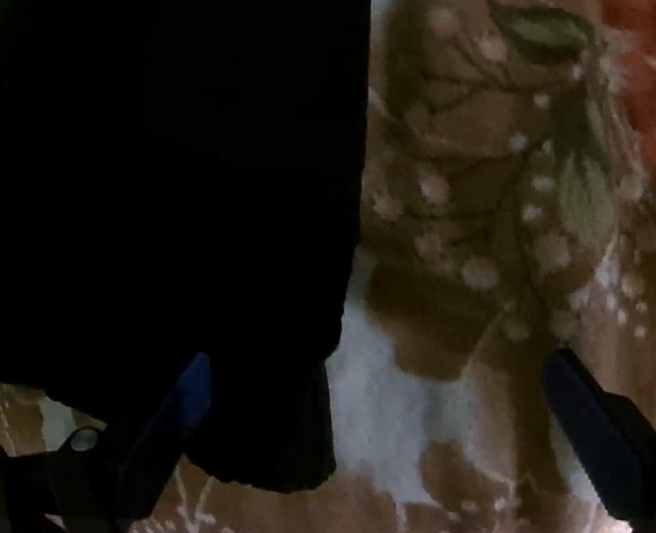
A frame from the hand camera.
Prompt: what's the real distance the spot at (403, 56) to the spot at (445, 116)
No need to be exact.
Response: 21 mm

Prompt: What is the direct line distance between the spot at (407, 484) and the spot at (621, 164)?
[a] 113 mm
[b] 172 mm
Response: a

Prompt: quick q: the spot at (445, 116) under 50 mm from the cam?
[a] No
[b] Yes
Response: a

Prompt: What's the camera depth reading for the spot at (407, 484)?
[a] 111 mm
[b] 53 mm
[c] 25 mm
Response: a

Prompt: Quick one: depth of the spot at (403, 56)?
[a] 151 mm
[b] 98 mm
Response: b

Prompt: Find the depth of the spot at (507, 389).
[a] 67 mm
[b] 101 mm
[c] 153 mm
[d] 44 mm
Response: b

